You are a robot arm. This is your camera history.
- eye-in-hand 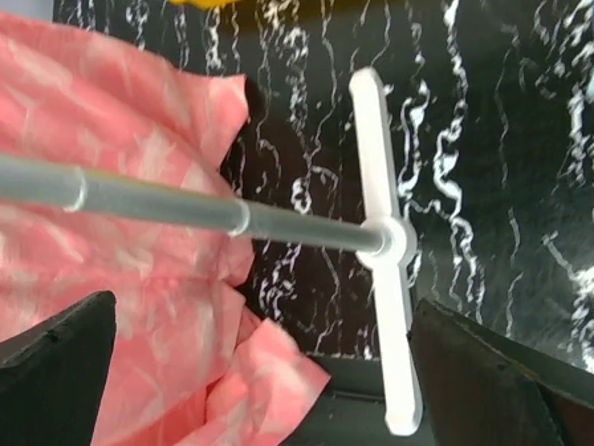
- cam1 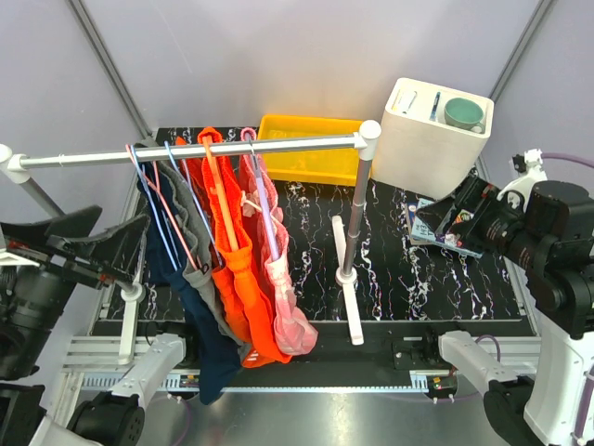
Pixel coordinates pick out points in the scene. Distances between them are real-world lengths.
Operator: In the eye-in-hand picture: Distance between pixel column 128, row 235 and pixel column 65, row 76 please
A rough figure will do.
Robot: 15 cm
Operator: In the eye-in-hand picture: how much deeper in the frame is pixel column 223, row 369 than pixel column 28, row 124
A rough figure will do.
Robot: 13 cm
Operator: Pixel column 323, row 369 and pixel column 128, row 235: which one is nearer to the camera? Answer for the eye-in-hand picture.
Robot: Pixel column 128, row 235
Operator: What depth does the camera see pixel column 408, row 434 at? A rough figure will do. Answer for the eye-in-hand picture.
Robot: 52 cm
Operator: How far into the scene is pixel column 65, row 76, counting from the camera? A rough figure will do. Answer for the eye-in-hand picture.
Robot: 45 cm
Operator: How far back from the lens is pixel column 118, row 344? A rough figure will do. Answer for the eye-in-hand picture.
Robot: 43 cm
